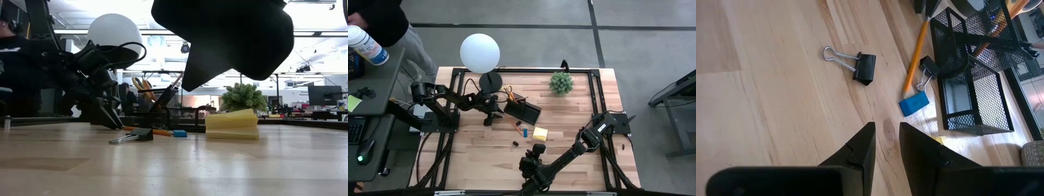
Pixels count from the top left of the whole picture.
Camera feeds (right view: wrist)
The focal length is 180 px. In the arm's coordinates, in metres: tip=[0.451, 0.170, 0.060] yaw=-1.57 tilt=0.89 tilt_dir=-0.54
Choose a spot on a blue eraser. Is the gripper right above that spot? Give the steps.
Blue eraser: at (913, 103)
Going straight down, the gripper lands at: (845, 141)
Offset right in the image ≈ 0.087 m
Offset up in the image ≈ 0.052 m
Image right, in the arm's axes = (cos(yaw), sin(yaw)) = (cos(-1.57), sin(-1.57)) = (0.001, -1.000)
Image up, in the arm's axes = (-sin(yaw), cos(yaw)) = (1.000, 0.001)
Move = offset right · image right + offset up · image up = 0.087 · (0.001, -1.000) + 0.052 · (1.000, 0.001) = (0.052, -0.087) m
Goal = tip + move = (0.451, 0.170) + (0.052, -0.087) = (0.503, 0.083) m
Distance to move = √(0.052² + (-0.087)²) = 0.101 m
Lined up (within 0.02 m)? 0.101 ≥ 0.02, so no
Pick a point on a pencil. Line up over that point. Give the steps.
Pencil: at (916, 57)
Going straight down, the gripper lands at: (845, 141)
Offset right in the image ≈ 0.102 m
Offset up in the image ≈ 0.127 m
Image right, in the arm's axes = (cos(yaw), sin(yaw)) = (cos(-1.57), sin(-1.57)) = (0.001, -1.000)
Image up, in the arm's axes = (-sin(yaw), cos(yaw)) = (1.000, 0.001)
Move = offset right · image right + offset up · image up = 0.102 · (0.001, -1.000) + 0.127 · (1.000, 0.001) = (0.127, -0.102) m
Goal = tip + move = (0.451, 0.170) + (0.127, -0.102) = (0.578, 0.068) m
Distance to move = √(0.127² + (-0.102)²) = 0.163 m
Already lined up (within 0.02 m)? 0.163 ≥ 0.02, so no
